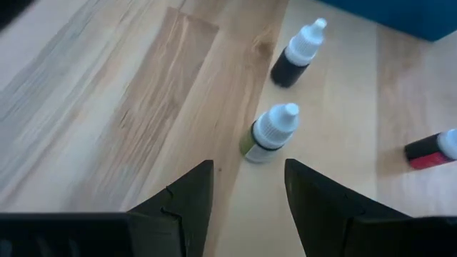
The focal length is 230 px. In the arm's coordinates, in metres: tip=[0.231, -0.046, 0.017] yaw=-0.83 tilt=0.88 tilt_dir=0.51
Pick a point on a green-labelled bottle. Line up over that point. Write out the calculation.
Green-labelled bottle: at (269, 133)
Going straight down, the gripper lands at: (237, 184)
Gap right in the image: about 0.005 m
Gap up in the image: about 0.014 m
Image right, in the arm's axes = (cos(yaw), sin(yaw)) = (cos(-0.83), sin(-0.83)) = (0.675, -0.738)
Image up, in the arm's axes = (-sin(yaw), cos(yaw)) = (0.738, 0.675)
Move = gap right * image right + gap up * image up = 0.005 * (0.675, -0.738) + 0.014 * (0.738, 0.675) = (0.014, 0.006) m
Goal = tip + move = (0.231, -0.046) + (0.014, 0.006) = (0.245, -0.040) m
Distance to move = sqrt(0.014^2 + 0.006^2) = 0.015 m
Lined up before the move (within 0.02 m)? 0.015 < 0.02, so yes
